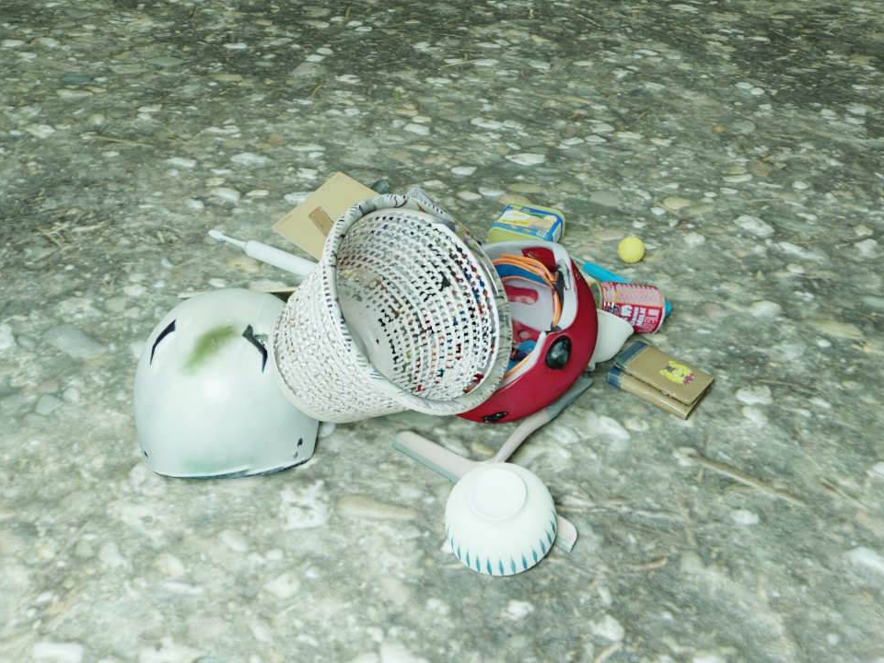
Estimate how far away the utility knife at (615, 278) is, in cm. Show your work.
Edges: (580, 260), (670, 311)
Physical size across the line of sight ≈ 15.0 cm
Size in pixels = √((670 - 580)² + (311 - 260)²) = 103 px
Focal length ≈ 840 px
Depth = focal length × physical size / size in pixels = 840 × 15.0 / 103 = 122.3 cm
